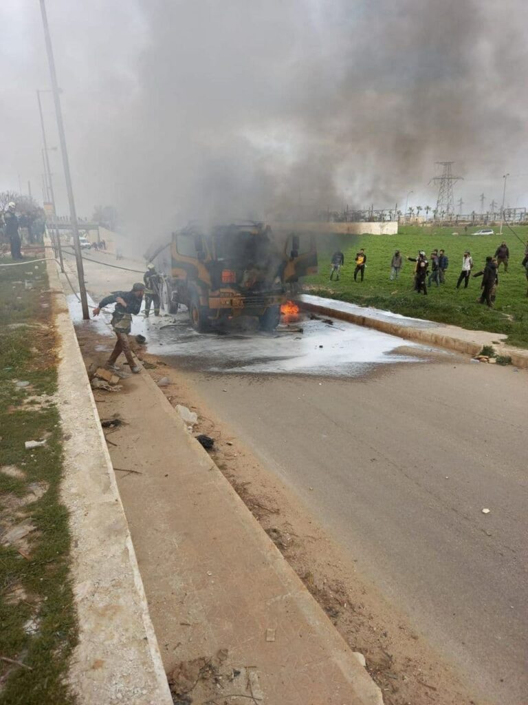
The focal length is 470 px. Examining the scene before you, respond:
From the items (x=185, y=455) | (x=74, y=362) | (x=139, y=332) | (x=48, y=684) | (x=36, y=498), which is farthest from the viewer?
(x=139, y=332)

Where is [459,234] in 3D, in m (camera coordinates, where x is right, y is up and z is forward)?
(16.40, 9.89, 39.03)

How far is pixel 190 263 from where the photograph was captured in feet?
30.6

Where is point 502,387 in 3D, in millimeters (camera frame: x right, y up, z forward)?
(3061, -445, 5965)

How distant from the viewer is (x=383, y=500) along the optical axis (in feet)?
11.3

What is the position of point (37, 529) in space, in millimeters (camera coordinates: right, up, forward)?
(-1272, -990, 2613)

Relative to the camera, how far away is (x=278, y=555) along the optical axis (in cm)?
264

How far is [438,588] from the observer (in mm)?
2623

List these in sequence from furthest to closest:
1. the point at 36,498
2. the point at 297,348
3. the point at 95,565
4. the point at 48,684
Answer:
1. the point at 297,348
2. the point at 36,498
3. the point at 95,565
4. the point at 48,684

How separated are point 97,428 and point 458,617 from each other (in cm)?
292

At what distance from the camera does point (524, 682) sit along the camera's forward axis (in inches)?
82.4

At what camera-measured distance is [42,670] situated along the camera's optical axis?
178cm

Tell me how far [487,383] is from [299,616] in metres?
4.87

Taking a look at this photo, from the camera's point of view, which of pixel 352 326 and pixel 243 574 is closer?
pixel 243 574

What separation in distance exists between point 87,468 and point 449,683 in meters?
2.46

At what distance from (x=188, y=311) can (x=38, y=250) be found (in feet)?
59.5

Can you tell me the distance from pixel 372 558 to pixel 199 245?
7267 mm

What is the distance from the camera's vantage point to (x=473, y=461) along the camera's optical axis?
13.1 ft

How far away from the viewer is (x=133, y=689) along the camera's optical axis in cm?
171

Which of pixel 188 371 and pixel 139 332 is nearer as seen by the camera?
pixel 188 371

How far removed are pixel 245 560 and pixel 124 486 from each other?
1.24 m

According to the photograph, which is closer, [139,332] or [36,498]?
[36,498]

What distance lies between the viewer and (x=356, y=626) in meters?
2.38
